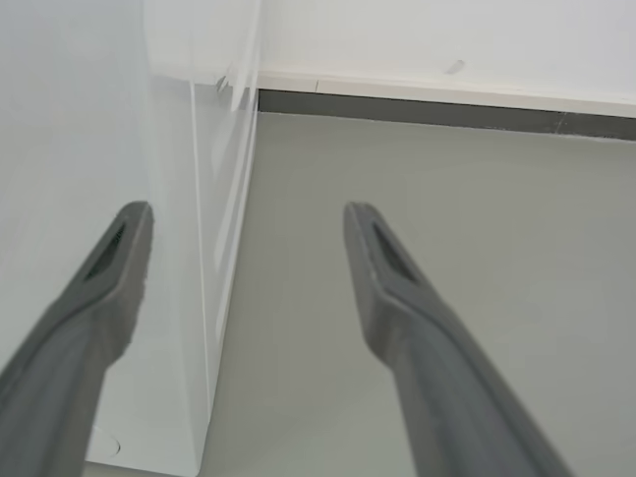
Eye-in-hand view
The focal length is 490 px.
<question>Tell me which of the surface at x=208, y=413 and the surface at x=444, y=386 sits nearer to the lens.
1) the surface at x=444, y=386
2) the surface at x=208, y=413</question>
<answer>1</answer>
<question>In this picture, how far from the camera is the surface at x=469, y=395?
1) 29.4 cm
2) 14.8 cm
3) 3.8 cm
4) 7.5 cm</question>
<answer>4</answer>
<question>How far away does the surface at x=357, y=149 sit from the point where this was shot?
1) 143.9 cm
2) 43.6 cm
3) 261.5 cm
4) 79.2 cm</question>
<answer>4</answer>
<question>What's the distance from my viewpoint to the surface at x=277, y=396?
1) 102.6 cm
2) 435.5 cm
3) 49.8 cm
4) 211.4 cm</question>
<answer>3</answer>
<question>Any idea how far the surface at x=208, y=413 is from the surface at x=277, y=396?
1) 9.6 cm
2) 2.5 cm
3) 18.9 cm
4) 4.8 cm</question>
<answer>1</answer>
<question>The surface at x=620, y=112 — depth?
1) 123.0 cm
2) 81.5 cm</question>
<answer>2</answer>
